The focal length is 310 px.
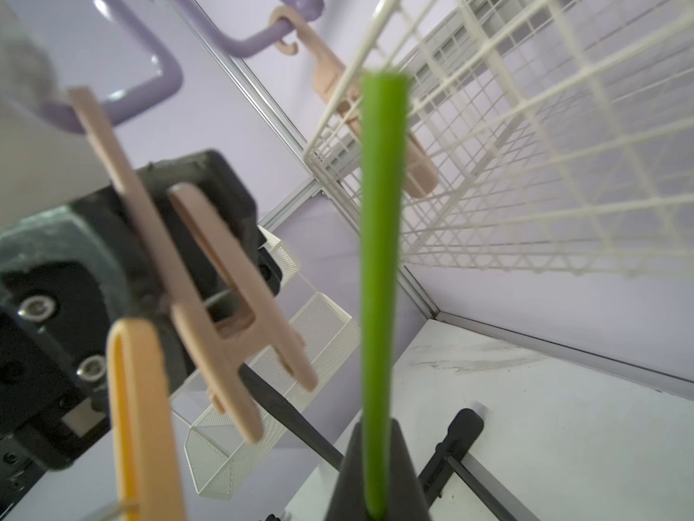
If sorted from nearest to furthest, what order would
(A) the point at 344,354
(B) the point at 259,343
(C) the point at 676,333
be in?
(B) the point at 259,343 < (C) the point at 676,333 < (A) the point at 344,354

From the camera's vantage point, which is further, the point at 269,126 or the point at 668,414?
the point at 269,126

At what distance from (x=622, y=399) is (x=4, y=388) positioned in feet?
1.557

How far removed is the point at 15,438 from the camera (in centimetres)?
10.5

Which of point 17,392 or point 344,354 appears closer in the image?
point 17,392

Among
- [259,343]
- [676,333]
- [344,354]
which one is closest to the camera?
[259,343]

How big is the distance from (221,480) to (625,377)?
56.1 cm

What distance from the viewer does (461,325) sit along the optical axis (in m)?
0.632

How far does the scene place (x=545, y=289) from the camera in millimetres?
388

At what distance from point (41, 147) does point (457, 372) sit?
55.7cm

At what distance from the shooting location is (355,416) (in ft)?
2.194

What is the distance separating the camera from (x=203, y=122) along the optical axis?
609mm

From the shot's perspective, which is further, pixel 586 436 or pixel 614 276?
pixel 586 436

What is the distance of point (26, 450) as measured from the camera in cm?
10.6

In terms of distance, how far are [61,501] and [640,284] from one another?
0.863 meters

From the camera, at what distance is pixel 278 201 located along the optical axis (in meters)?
0.654

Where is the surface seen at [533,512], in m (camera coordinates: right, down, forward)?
(0.196, 0.246, 0.315)

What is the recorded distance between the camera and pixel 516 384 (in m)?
0.434

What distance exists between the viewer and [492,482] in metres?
0.367

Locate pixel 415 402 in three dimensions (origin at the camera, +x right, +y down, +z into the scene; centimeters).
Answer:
(12.5, 23.9, 56.1)

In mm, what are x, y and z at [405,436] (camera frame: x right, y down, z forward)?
(100, 272, 520)

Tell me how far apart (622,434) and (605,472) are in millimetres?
41

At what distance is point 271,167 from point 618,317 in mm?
601
